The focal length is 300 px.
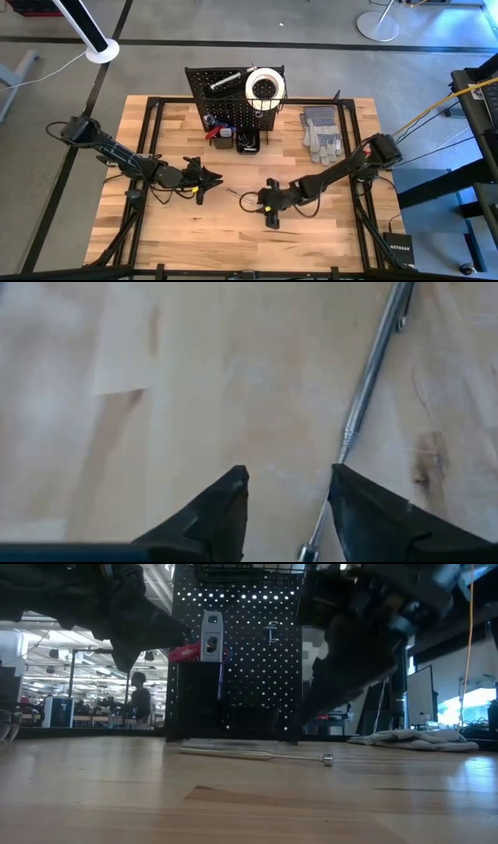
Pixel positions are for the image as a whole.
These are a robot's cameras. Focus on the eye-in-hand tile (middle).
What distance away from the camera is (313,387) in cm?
15.7

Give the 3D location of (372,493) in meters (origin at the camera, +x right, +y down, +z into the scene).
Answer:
(0.032, 0.018, 0.076)

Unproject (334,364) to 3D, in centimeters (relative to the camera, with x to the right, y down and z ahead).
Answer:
(4.5, -3.0, 15.9)

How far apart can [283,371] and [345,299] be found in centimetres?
5.6

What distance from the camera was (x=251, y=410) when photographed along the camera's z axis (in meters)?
0.160

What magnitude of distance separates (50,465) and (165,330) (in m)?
0.105

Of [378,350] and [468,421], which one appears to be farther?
[378,350]

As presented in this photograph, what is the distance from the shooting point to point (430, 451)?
13.1cm

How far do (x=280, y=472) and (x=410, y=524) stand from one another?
0.086m

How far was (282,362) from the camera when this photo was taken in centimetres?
16.6

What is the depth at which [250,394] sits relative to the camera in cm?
16.4

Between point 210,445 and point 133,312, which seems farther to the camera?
point 133,312

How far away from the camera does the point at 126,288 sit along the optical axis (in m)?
0.219

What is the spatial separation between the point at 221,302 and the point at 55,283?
0.145 meters

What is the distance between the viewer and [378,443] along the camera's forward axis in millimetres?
138

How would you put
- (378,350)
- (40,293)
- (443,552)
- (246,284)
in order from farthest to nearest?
(40,293) > (246,284) > (378,350) > (443,552)

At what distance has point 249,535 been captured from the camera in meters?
0.137
